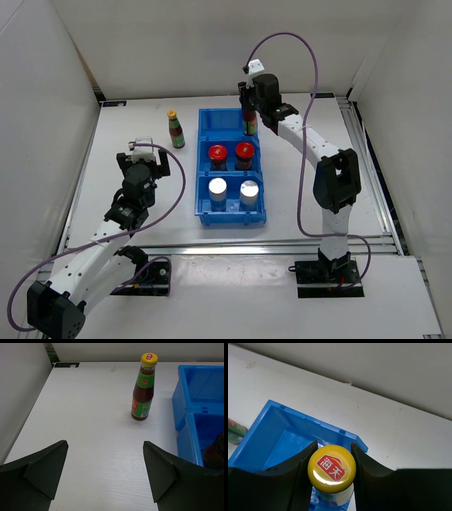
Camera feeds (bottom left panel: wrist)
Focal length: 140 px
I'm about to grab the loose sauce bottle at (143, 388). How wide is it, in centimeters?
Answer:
4.4 centimeters.
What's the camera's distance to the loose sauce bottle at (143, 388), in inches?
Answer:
12.4 inches.
